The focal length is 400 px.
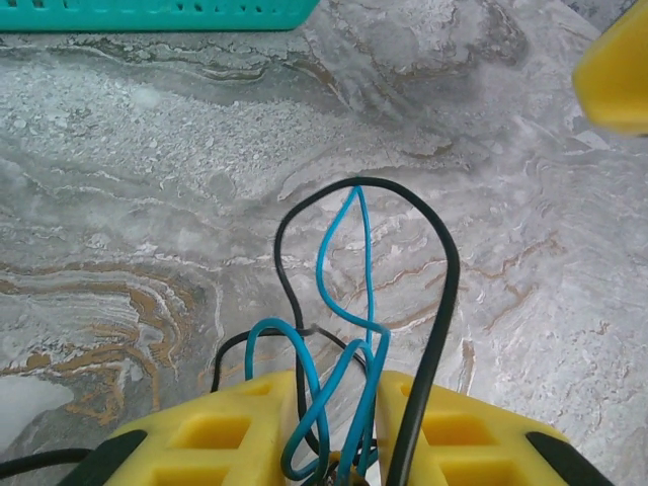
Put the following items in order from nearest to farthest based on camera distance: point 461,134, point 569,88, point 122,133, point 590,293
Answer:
1. point 122,133
2. point 590,293
3. point 461,134
4. point 569,88

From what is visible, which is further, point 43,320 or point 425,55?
point 425,55

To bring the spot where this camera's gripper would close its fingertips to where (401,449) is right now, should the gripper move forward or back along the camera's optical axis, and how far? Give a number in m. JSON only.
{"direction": "back", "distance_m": 0.036}

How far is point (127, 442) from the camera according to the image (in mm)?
61

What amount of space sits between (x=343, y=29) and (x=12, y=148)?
0.649ft

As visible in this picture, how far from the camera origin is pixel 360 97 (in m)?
0.23

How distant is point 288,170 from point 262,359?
3.36 inches

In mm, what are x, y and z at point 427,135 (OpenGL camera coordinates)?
(57, 62, -228)

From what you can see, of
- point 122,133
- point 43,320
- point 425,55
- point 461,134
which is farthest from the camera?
point 425,55

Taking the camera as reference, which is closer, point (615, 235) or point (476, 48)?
point (615, 235)

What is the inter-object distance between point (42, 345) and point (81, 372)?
0.01m

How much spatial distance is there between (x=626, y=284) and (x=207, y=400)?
0.24 metres

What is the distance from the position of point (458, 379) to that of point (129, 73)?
7.53 inches

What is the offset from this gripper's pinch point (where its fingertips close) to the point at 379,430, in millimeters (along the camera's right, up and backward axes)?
(8, -1, 17)

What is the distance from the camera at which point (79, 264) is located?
0.13 metres

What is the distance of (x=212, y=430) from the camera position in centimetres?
7.2

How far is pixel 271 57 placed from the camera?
216 millimetres

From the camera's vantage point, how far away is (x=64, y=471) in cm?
10.1

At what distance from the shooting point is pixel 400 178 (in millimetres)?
202

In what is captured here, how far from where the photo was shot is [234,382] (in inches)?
4.97

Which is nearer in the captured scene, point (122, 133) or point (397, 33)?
point (122, 133)

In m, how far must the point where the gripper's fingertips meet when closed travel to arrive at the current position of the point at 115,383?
0.07

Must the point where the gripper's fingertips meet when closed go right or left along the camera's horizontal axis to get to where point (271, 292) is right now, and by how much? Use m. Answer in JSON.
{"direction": "left", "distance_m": 0.022}

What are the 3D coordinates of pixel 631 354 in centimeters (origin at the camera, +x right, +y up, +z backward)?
(14.9, -5.5, -19.4)

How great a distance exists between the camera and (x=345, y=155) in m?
0.20

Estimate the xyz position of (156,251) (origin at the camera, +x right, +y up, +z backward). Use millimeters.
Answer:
(-61, -3, -139)

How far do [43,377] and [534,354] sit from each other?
18.2 centimetres
